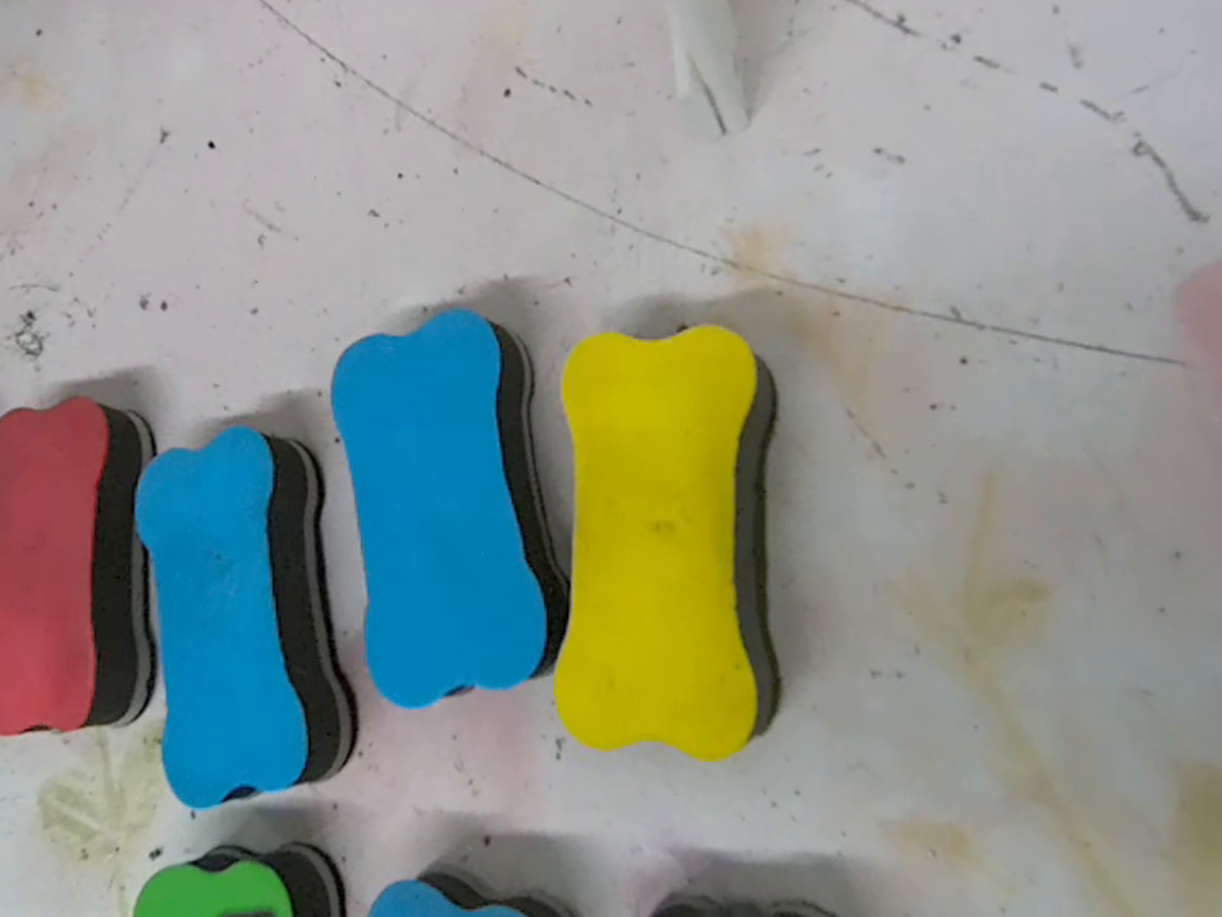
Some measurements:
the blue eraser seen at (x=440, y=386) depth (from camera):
0.22 m
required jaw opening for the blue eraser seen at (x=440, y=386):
0.04 m
